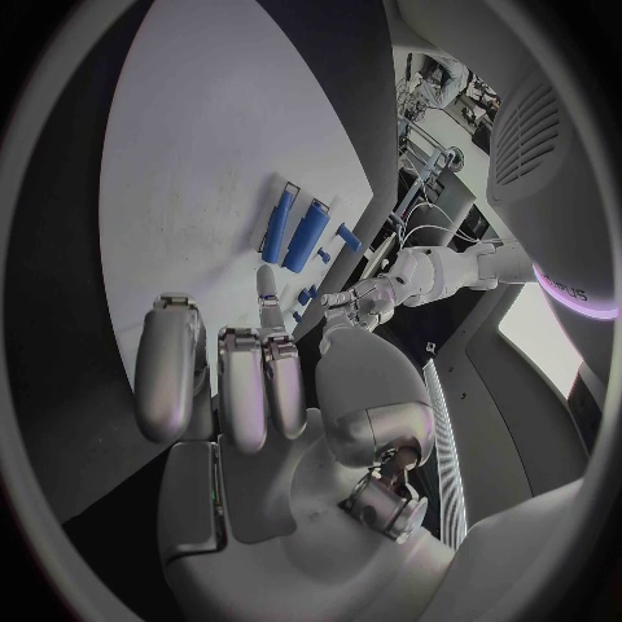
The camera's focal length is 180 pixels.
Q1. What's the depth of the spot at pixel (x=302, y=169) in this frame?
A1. 138 mm.

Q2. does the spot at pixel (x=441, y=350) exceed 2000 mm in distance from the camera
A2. Yes.

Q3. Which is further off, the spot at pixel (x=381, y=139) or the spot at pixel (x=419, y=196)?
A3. The spot at pixel (x=419, y=196).

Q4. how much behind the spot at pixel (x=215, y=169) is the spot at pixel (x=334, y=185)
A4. 112 mm.

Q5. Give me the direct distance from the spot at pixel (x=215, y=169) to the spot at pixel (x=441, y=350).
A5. 3854 mm.

